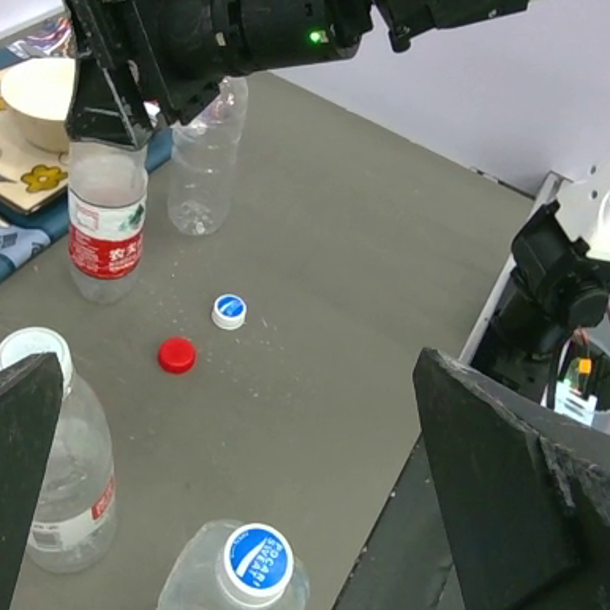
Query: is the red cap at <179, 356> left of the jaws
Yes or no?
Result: Yes.
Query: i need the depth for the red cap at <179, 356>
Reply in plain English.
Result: In camera coordinates, the red cap at <179, 356> has a depth of 53.4 centimeters.
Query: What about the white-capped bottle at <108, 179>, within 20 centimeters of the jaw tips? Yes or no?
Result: No.
